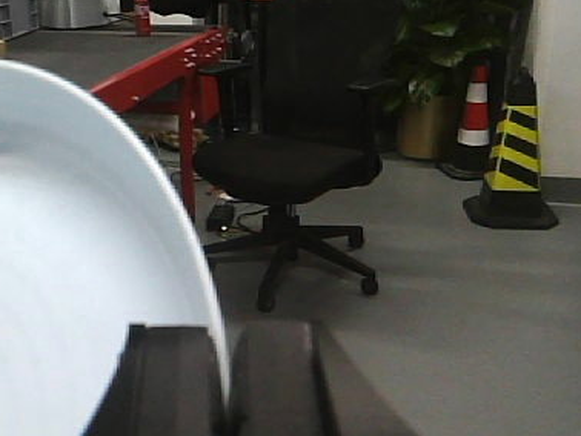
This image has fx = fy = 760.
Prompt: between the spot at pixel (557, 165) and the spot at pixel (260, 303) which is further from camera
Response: The spot at pixel (557, 165)

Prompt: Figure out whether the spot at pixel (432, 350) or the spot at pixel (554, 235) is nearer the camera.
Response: The spot at pixel (432, 350)

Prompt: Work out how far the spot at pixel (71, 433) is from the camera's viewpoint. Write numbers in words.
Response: Sixteen centimetres

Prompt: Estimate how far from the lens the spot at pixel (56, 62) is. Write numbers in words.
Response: Two hundred nineteen centimetres

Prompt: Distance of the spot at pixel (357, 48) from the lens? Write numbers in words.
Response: Two hundred forty-three centimetres

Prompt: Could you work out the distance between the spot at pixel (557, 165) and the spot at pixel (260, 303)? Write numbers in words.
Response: One hundred thirty-eight centimetres

